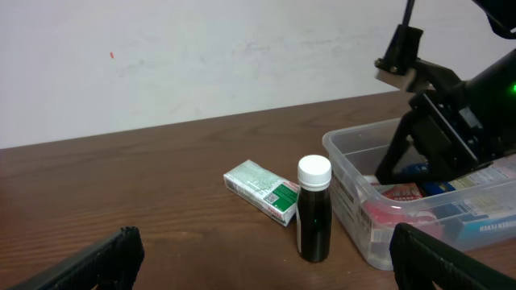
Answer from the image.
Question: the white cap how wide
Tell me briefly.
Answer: To grasp the white cap, the gripper must open about 2.8 cm.

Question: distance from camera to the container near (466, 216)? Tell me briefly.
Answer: Looking through the camera, the container near (466, 216) is about 23.3 cm away.

